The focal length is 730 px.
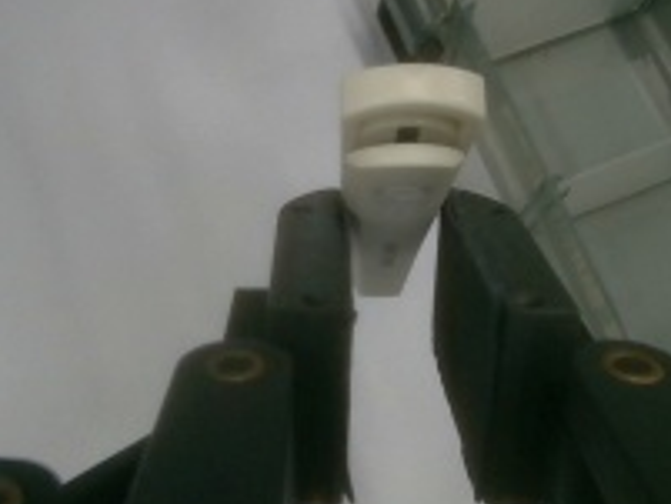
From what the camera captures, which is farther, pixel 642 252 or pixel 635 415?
pixel 642 252

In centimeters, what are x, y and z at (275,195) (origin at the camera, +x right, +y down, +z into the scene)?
(-1.6, -1.6, 19.7)

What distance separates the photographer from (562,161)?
0.197 metres

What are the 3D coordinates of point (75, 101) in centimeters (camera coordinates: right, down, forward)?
(-7.5, -4.3, 20.4)

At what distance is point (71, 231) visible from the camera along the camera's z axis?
0.195m

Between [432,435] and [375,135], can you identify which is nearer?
[375,135]

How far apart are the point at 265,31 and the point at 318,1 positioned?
0.018m

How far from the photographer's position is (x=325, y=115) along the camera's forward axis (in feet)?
0.662

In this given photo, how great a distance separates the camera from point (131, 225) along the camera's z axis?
19.5 cm

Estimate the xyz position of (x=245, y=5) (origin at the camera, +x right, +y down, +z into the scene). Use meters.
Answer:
(-0.027, -0.073, 0.210)

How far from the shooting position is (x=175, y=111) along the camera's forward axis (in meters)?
0.202

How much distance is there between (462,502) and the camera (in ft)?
0.591

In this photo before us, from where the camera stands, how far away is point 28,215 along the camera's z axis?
19.6 cm

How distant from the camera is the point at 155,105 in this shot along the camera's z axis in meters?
0.203

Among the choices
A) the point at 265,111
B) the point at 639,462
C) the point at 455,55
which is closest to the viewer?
the point at 639,462

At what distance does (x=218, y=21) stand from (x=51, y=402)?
115 mm

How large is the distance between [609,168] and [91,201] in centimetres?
13.2

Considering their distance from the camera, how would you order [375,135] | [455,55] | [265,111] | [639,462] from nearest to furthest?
1. [639,462]
2. [375,135]
3. [455,55]
4. [265,111]

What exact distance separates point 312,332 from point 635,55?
170 mm

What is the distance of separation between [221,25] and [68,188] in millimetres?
64

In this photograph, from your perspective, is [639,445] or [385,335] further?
[385,335]

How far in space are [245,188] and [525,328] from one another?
0.136 m

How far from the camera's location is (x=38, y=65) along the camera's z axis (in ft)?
0.677
